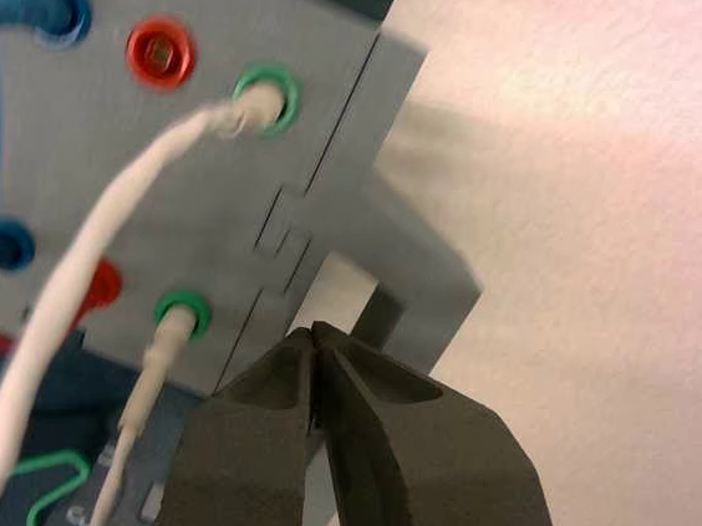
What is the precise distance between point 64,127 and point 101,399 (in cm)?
7.3

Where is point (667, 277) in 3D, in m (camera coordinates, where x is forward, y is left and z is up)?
(0.215, -0.117, -0.005)

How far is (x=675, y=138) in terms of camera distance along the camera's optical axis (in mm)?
192

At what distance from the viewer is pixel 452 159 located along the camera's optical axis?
0.631 feet

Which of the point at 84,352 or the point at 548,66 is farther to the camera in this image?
the point at 548,66

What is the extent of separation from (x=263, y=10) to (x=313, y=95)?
1.8 centimetres

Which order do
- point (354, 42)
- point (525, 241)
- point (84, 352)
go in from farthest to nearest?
point (525, 241) → point (84, 352) → point (354, 42)

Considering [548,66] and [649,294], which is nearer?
[548,66]

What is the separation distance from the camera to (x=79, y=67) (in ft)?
0.33

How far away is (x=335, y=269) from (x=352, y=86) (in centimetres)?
11.2

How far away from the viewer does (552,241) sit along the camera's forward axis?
20.7cm

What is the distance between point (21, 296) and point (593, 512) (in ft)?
0.87

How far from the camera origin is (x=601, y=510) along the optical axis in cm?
26.6

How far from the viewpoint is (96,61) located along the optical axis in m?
0.10

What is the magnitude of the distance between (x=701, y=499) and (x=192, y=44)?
0.29 metres

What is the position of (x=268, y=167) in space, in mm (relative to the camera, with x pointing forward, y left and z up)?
(111, 18, 20)

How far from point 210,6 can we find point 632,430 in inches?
9.52

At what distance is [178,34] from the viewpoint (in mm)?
96

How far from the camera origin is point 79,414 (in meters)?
0.14

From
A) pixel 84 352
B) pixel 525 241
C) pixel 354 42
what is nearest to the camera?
pixel 354 42

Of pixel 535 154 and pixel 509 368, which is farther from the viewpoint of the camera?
pixel 509 368

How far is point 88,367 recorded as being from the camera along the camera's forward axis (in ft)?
0.43

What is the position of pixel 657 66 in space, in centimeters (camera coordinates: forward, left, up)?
(18.2, -9.7, 6.3)
